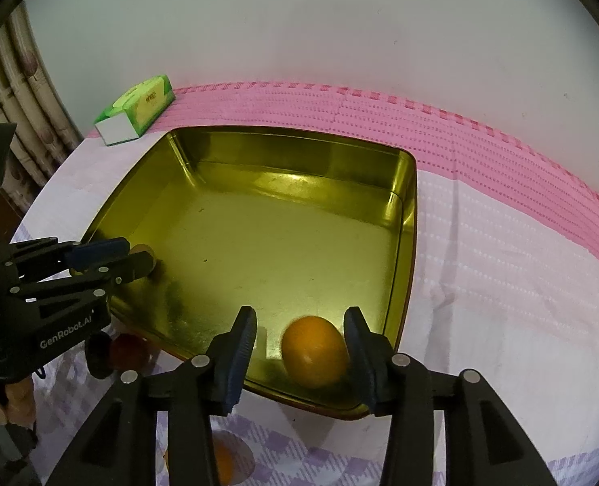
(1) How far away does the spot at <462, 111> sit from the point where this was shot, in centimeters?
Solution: 26.7
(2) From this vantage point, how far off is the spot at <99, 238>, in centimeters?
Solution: 16.6
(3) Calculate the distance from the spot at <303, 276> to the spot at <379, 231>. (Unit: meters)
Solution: 0.069
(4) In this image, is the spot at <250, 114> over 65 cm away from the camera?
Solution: no
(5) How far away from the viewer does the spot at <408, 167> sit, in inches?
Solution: 6.5
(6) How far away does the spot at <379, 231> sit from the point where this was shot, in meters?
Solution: 0.186
